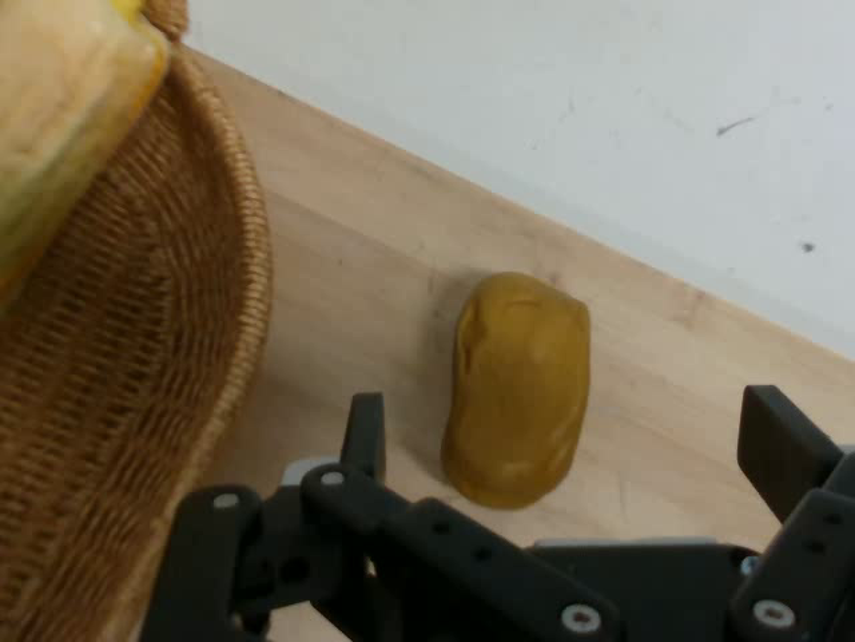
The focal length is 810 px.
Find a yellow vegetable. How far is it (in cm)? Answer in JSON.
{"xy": [524, 335], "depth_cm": 30.5}
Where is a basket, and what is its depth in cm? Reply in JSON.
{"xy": [131, 335], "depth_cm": 32.8}
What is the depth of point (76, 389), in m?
0.322
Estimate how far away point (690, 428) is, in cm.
35.3
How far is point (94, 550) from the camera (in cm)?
30.6
